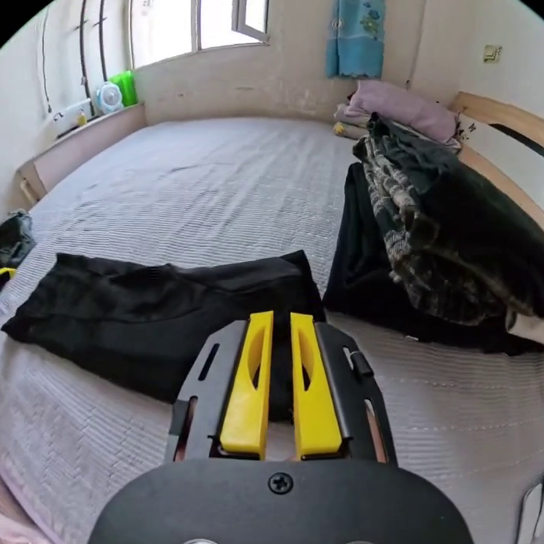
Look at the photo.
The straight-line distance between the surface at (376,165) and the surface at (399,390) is 423 millimetres.
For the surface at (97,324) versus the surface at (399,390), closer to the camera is the surface at (399,390).
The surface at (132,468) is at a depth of 189 millimetres.
